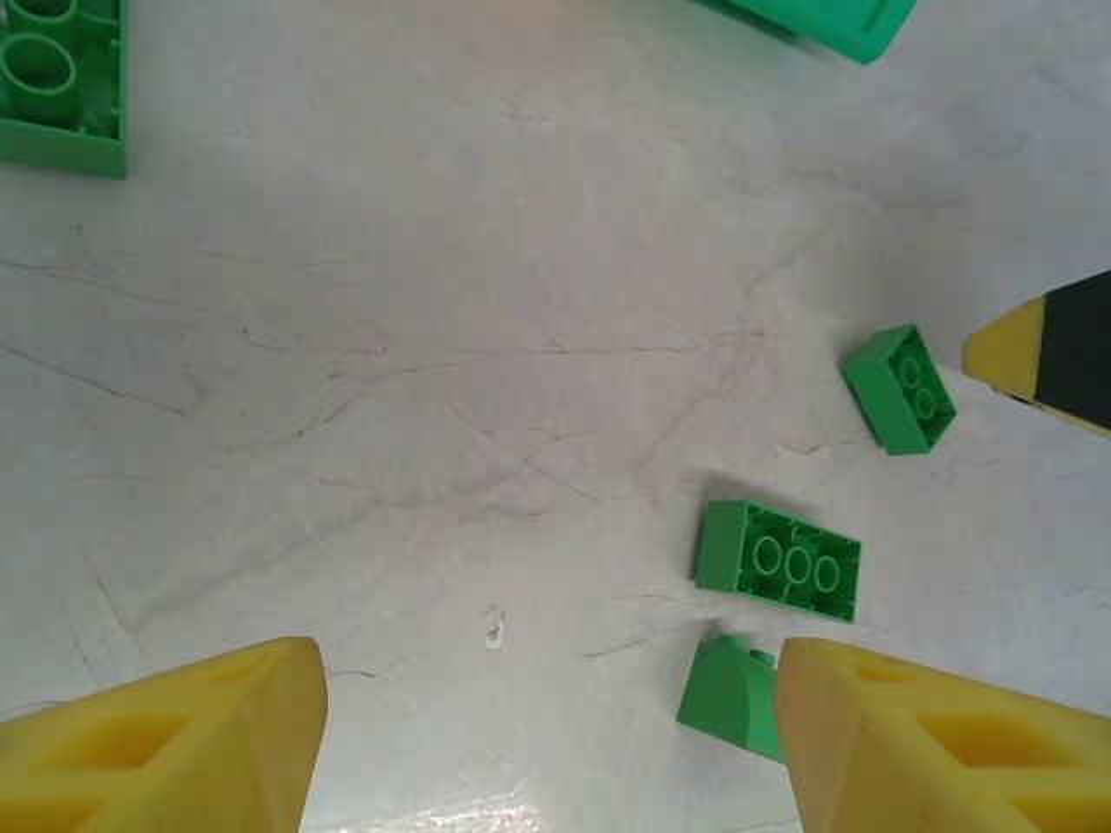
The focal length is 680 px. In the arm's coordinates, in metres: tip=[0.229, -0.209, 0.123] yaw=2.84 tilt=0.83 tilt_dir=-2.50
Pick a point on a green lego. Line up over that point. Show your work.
Green lego: pixel (726, 703)
Where the gripper would land: (332, 613)
Offset right in the picture ≈ 0.124 m
Offset up in the picture ≈ -0.034 m
Picture right, in the arm's axes = (cos(yaw), sin(yaw)) = (cos(2.84), sin(2.84)) = (-0.955, 0.297)
Picture up, in the arm's axes = (-sin(yaw), cos(yaw)) = (-0.297, -0.955)
Move = offset right * picture right + offset up * picture up = 0.124 * (-0.955, 0.297) + (-0.034) * (-0.297, -0.955) = (-0.108, 0.069) m
New position = tip + move = (0.229, -0.209) + (-0.108, 0.069) = (0.121, -0.140) m
Distance to move = sqrt((-0.108)^2 + 0.069^2) = 0.128 m
Lined up already (within 0.02 m)? 0.128 >= 0.02, so no
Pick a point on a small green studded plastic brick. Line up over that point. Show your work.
Small green studded plastic brick: pixel (893, 377)
Where the gripper would land: (332, 613)
Offset right in the picture ≈ 0.216 m
Offset up in the picture ≈ 0.085 m
Picture right, in the arm's axes = (cos(yaw), sin(yaw)) = (cos(2.84), sin(2.84)) = (-0.955, 0.297)
Picture up, in the arm's axes = (-sin(yaw), cos(yaw)) = (-0.297, -0.955)
Move = offset right * picture right + offset up * picture up = 0.216 * (-0.955, 0.297) + 0.085 * (-0.297, -0.955) = (-0.232, -0.017) m
New position = tip + move = (0.229, -0.209) + (-0.232, -0.017) = (-0.003, -0.226) m
Distance to move = sqrt((-0.232)^2 + (-0.017)^2) = 0.233 m
Lined up already (within 0.02 m)? 0.233 >= 0.02, so no
